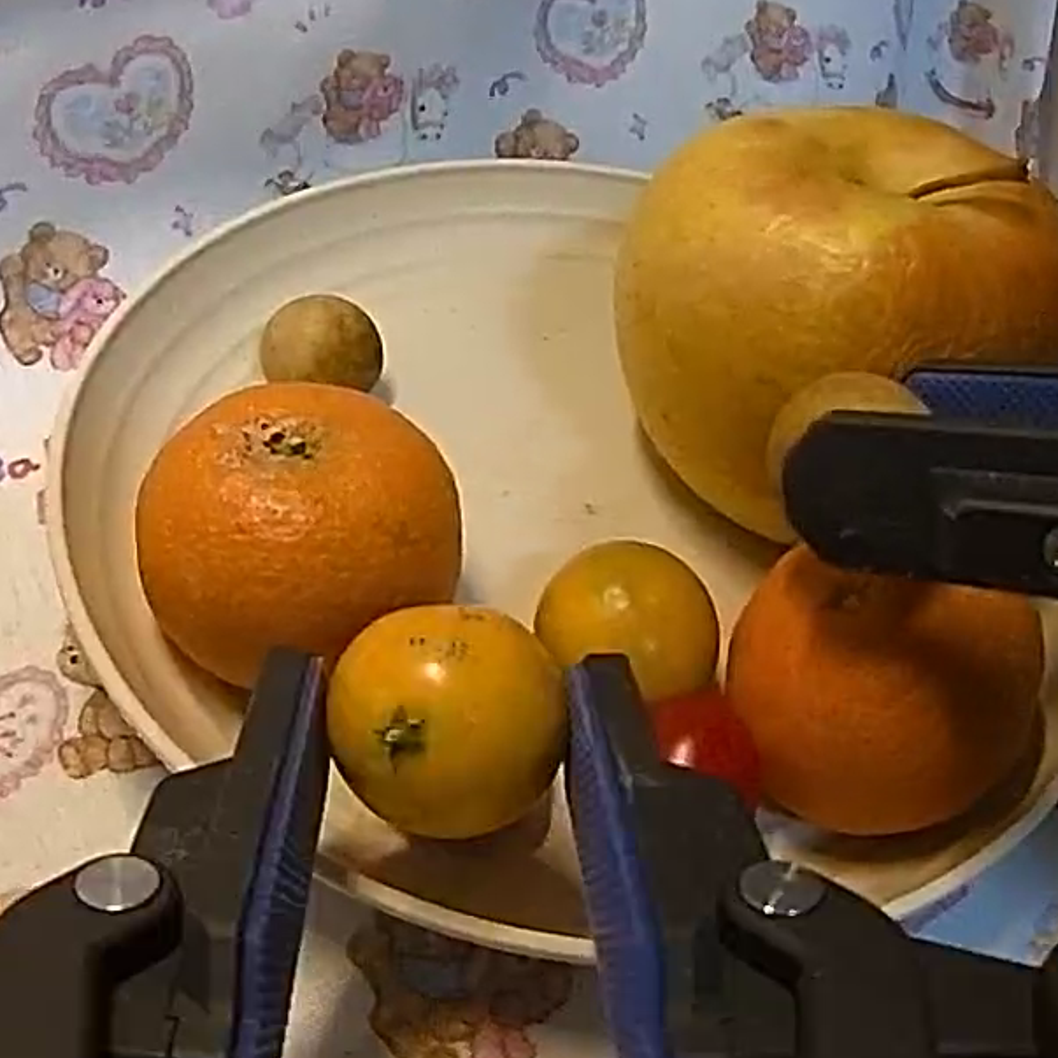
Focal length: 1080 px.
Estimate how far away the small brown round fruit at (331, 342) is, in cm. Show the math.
Actual span ≈ 2.5 cm
Edges: (260, 334), (383, 348)
Span in the image = sqrt((383 - 260)^2 + (348 - 334)^2) = 124 px
Depth = focal length * actual span / span in the image = 1080 * 2.5 / 124 = 21.8 cm
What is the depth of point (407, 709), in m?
0.109
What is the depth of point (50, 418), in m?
0.219
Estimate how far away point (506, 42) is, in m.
0.267
